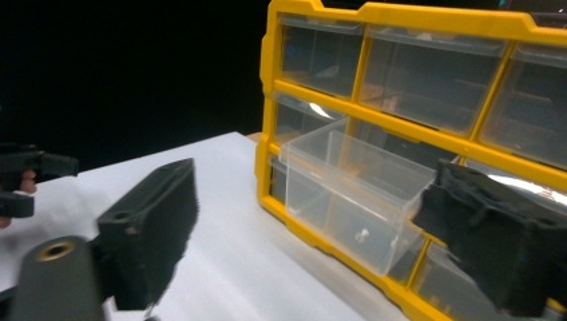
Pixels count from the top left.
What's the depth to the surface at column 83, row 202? around 45.9 cm
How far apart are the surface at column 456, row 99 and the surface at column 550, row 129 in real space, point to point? around 6.7 cm
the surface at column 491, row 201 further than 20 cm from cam no
